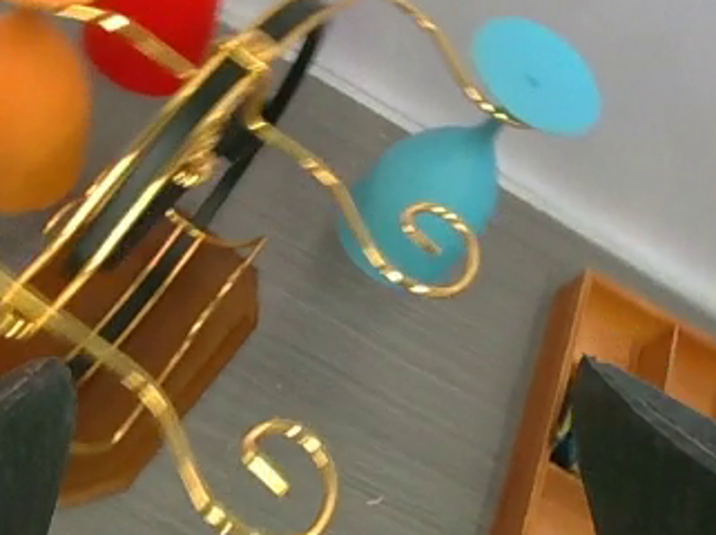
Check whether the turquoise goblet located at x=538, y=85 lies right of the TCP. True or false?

true

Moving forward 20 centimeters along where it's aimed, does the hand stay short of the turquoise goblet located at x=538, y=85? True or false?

true

